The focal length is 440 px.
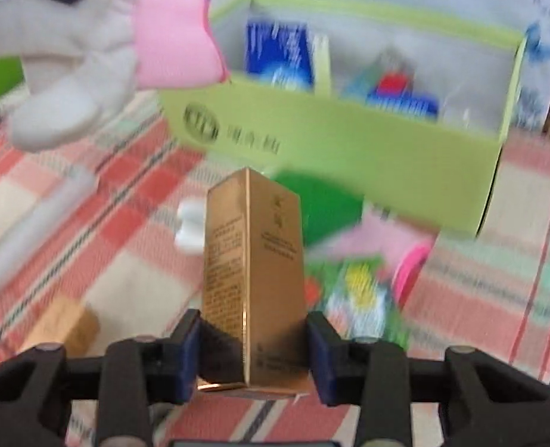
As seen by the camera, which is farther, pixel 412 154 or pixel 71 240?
pixel 71 240

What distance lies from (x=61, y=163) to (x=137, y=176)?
0.10 m

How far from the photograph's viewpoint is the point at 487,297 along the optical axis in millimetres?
263

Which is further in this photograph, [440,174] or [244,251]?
[440,174]

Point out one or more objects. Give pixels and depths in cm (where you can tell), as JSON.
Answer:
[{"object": "white plush glove", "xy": [61, 53]}, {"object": "green box", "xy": [340, 124], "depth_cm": 27.7}, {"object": "gold carton", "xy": [251, 256], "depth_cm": 13.0}]

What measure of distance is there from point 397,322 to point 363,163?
0.360 ft

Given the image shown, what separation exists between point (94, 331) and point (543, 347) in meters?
0.30

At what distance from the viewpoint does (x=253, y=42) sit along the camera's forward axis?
14.87 inches

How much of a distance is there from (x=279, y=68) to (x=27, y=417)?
1.184 ft

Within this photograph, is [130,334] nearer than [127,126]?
Yes

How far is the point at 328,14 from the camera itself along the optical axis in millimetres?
389

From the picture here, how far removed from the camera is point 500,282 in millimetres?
268

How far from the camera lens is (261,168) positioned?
0.36 m

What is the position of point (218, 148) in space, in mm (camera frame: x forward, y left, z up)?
(372, 48, 64)

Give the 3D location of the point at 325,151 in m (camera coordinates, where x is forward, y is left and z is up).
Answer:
(0.304, -0.035, 0.050)

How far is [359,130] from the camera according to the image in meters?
0.27

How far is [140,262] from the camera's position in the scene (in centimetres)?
31.8

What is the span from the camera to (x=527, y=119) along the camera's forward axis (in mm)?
357
